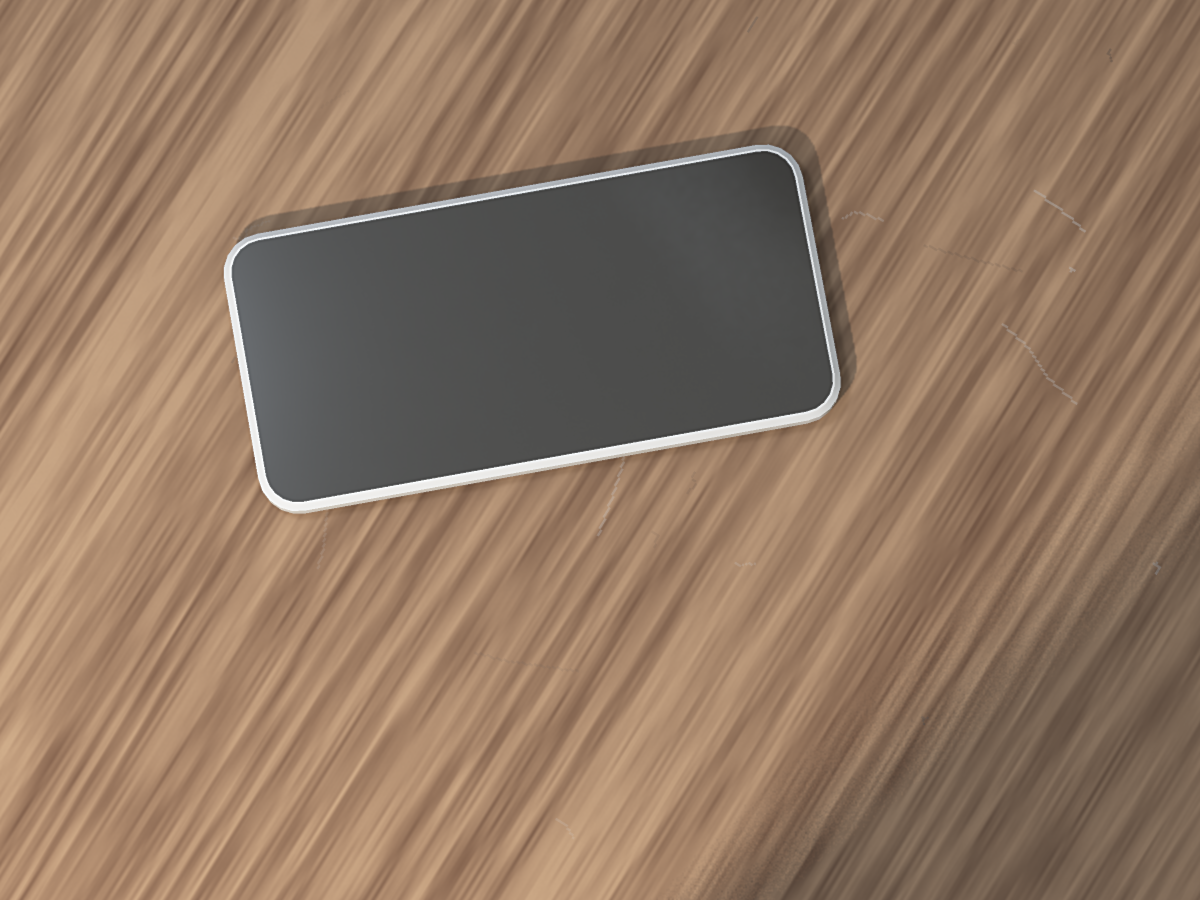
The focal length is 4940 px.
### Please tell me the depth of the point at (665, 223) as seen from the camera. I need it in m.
1.24

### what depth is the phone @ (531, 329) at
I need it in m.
1.24

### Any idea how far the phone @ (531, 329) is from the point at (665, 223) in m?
0.04

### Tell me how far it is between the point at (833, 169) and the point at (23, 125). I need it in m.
0.21

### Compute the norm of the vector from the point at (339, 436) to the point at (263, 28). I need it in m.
0.11

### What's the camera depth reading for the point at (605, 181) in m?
1.24

